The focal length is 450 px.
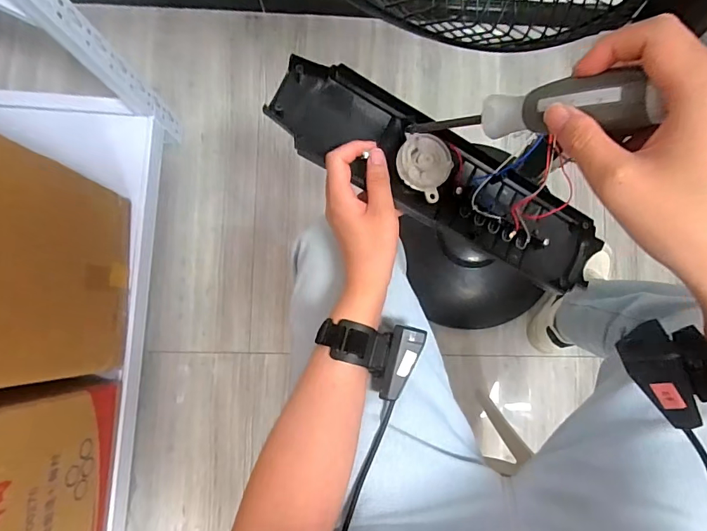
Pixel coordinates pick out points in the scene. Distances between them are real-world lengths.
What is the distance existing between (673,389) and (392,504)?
26.4 centimetres

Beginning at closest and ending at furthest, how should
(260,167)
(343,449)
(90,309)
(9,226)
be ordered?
(343,449) < (9,226) < (90,309) < (260,167)

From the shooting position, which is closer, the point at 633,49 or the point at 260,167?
the point at 633,49

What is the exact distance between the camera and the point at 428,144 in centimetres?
42.1

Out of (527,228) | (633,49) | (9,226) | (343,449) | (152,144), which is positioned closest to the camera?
(633,49)

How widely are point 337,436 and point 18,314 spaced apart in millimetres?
537

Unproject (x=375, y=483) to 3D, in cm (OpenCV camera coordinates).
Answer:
(2.2, 20.1, 40.0)

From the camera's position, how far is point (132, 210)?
0.916 metres

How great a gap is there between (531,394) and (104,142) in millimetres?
1002

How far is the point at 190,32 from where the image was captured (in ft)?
3.698

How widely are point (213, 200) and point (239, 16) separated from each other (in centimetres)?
43.9

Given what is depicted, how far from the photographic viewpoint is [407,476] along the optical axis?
1.339ft

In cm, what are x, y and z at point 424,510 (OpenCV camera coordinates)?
(6.8, 23.3, 40.5)

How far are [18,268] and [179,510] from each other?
0.581 m

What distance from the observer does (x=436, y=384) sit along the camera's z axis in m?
0.464

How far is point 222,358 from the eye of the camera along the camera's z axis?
1.009 m

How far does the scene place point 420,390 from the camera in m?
0.447

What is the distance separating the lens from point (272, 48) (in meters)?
1.109

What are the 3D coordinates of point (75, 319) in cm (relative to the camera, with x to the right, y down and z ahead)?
(-43.6, 8.9, 75.9)

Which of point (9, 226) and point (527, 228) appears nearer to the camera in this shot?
point (527, 228)

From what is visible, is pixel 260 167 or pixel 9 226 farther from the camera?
pixel 260 167

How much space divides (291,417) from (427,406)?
0.150m

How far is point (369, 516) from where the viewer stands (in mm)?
392
